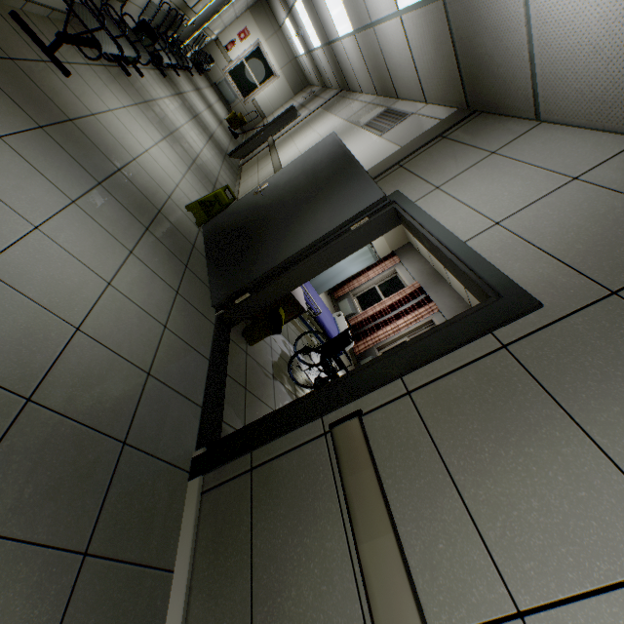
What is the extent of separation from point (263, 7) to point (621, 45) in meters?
13.9

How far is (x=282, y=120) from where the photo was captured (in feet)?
26.2

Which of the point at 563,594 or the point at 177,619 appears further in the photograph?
the point at 177,619

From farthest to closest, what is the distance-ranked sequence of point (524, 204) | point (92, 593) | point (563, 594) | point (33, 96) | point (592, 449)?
1. point (33, 96)
2. point (524, 204)
3. point (92, 593)
4. point (592, 449)
5. point (563, 594)

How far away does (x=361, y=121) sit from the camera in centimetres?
517

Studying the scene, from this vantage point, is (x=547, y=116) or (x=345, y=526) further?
(x=547, y=116)

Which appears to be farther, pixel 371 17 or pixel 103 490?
pixel 371 17

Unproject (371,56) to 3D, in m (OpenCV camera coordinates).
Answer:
(0.93, -3.99, 4.86)

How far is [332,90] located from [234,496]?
33.2 feet

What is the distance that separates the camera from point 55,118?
8.61 feet

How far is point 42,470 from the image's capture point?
132 centimetres

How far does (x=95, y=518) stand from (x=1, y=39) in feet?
12.1

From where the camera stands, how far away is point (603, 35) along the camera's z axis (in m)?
1.70

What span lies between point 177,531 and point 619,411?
209 centimetres

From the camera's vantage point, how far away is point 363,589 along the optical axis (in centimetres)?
115

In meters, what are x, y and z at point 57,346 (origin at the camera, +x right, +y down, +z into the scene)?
(-1.35, 0.18, 1.65)

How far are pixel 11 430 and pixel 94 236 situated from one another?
1.50 metres

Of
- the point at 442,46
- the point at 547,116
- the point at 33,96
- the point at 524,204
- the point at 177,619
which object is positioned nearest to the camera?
the point at 177,619

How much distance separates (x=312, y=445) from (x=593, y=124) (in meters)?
2.69

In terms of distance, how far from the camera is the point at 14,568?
1.11 metres

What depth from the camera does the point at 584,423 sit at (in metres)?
1.12

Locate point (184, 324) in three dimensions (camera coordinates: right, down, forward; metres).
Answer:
(-1.11, 0.11, 2.73)

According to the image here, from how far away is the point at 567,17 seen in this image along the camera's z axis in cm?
182
